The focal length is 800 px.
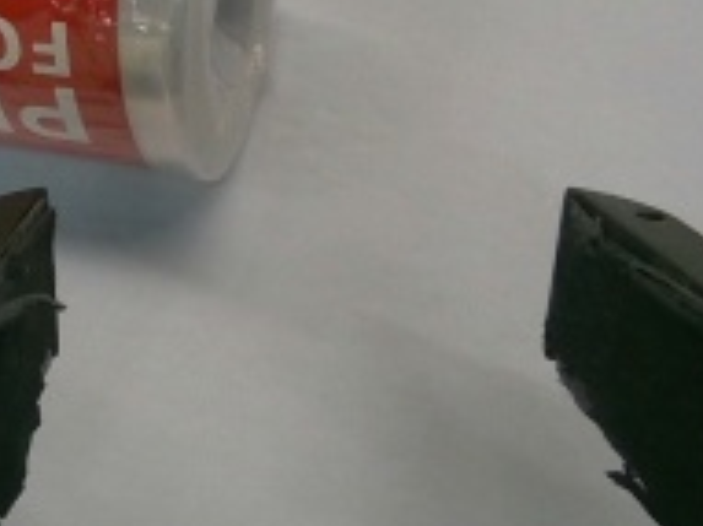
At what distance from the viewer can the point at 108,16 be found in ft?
0.344

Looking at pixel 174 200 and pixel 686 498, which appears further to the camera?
pixel 174 200

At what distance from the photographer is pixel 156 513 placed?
0.137 meters

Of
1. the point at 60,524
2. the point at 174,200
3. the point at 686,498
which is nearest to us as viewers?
the point at 686,498

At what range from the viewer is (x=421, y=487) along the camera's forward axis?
14.0 cm

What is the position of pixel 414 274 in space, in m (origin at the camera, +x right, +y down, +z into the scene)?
(0.011, 0.002, 0.151)

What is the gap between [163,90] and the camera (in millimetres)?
110

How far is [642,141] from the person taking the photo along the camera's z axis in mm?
161

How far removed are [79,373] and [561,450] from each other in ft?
0.279

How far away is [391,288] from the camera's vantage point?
15.0 centimetres

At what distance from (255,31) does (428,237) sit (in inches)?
1.99

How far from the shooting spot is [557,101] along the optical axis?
0.535 ft

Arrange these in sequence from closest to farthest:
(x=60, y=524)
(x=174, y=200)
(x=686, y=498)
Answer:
(x=686, y=498)
(x=60, y=524)
(x=174, y=200)

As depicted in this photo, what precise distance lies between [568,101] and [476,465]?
0.073 m

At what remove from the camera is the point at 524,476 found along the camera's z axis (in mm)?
141

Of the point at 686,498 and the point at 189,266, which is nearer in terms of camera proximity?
the point at 686,498

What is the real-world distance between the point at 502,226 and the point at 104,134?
0.076 metres

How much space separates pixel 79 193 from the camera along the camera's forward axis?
0.511ft

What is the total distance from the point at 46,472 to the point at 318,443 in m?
0.048

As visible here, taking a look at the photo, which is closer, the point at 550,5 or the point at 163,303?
the point at 163,303

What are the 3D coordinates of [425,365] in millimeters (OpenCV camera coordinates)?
(12, 18, 146)

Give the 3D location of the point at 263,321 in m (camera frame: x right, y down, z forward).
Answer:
(-0.017, 0.011, 0.148)
